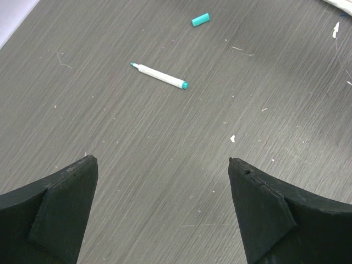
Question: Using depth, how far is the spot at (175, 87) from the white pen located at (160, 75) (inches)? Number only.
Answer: 1.3

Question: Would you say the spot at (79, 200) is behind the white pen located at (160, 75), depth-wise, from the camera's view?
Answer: Nope

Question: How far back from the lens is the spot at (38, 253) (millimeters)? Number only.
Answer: 78

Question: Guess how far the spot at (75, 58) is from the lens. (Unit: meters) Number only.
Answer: 0.449

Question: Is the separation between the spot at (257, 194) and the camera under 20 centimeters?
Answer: Yep

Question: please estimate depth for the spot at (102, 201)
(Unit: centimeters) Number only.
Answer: 36.7

